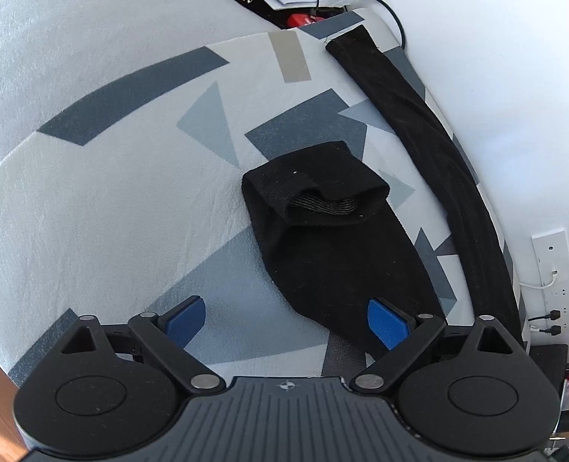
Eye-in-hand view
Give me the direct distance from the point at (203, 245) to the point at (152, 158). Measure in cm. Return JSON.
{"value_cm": 6.2}
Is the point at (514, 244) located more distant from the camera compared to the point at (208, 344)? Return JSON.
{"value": true}
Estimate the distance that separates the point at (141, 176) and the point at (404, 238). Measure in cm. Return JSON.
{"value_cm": 22.9}
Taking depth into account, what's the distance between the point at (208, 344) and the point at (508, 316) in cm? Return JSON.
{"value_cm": 57.1}
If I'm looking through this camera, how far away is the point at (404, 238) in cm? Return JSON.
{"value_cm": 25.7}
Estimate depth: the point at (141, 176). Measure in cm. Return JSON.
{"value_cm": 14.8}
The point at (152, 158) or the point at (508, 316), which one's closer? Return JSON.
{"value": "point at (152, 158)"}
